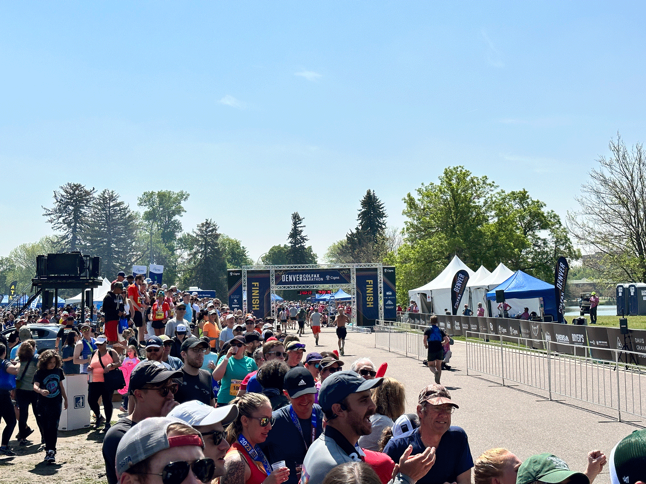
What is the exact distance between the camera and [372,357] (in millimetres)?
21906

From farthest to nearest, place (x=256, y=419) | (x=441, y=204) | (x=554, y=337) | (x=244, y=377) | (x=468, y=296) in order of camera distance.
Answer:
(x=441, y=204), (x=468, y=296), (x=554, y=337), (x=244, y=377), (x=256, y=419)

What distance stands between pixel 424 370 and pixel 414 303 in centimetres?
2720

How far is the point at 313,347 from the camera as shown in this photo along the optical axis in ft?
88.7

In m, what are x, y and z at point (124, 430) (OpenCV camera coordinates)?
(-1.20, 1.14, 3.48)

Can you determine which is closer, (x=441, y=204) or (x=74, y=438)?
(x=74, y=438)

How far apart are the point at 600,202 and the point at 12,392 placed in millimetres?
43349

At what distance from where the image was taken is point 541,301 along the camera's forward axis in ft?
99.2

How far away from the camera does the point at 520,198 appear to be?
61.4 m

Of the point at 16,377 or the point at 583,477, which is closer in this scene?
the point at 583,477

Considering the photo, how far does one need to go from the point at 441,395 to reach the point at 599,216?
4481 centimetres

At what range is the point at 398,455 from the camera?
3816 mm

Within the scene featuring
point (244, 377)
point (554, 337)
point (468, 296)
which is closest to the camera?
point (244, 377)

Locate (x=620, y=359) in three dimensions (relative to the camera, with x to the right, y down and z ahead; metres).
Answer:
(8.30, 3.26, 16.05)

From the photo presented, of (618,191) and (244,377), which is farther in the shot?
(618,191)

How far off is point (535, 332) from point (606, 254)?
82.6 ft

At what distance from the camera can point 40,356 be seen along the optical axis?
9.07 m

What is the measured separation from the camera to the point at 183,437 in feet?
7.17

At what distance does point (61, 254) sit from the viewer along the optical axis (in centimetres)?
2169

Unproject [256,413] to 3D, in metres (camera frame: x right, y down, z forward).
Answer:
(-0.43, 1.12, 3.75)

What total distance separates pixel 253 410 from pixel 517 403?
961 centimetres

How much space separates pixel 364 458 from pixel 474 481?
0.77 metres

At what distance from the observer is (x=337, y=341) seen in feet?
99.0
